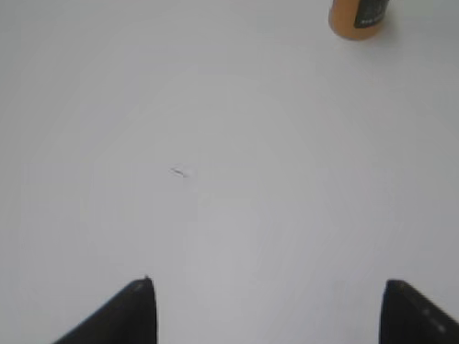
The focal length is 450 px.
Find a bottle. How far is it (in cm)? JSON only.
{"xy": [360, 6], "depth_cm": 40.2}
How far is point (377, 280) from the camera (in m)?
0.331
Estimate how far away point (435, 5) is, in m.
0.464
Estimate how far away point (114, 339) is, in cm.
9.1
